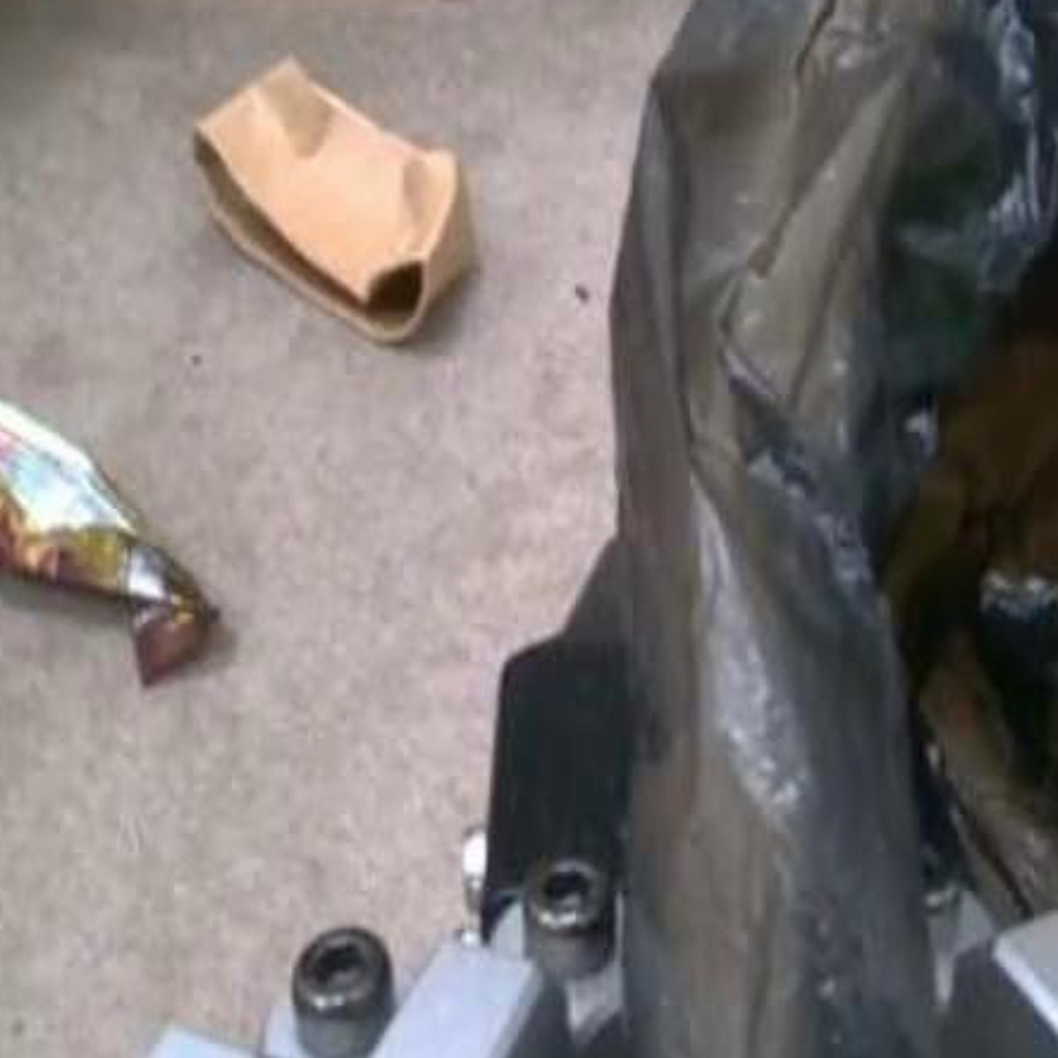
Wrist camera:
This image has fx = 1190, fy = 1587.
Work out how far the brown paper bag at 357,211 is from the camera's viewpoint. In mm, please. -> 695 mm or so.
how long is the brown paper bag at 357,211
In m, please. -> close to 0.183 m
